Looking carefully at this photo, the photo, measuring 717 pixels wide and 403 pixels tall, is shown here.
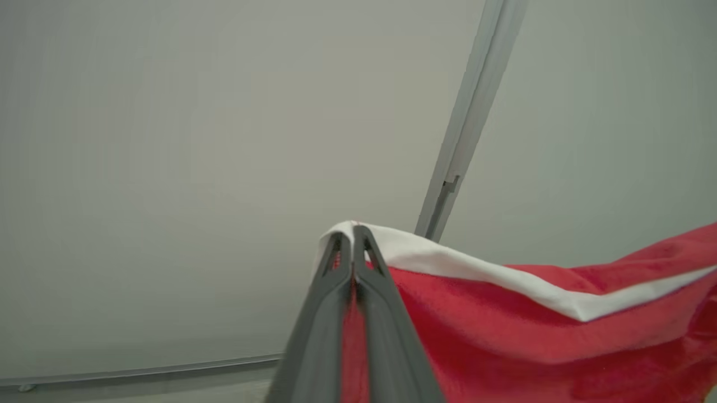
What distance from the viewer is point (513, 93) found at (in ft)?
1.481

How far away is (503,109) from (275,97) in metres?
0.372

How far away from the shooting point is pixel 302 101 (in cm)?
35.0

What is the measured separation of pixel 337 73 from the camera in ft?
1.137

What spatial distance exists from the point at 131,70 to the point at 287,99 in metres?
0.170

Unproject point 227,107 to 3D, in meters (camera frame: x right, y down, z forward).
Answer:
(-0.162, -0.132, 0.331)

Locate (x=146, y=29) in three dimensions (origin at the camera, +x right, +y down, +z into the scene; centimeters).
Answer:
(-22.5, -19.6, 27.2)

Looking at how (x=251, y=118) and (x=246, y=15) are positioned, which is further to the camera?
(x=251, y=118)

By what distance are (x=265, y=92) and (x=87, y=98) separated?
0.195 meters

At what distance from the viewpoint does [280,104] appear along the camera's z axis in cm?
34.5

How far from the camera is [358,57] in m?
0.345

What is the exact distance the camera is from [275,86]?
1.093ft

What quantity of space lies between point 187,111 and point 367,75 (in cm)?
22.9

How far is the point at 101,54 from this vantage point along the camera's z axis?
0.894 ft

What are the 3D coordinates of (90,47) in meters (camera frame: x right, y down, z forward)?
(-0.285, -0.178, 0.268)

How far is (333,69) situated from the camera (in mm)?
343

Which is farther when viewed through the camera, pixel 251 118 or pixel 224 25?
pixel 251 118

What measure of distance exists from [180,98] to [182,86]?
0.047 feet

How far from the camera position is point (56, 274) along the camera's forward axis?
376 mm

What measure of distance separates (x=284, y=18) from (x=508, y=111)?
1.243 ft
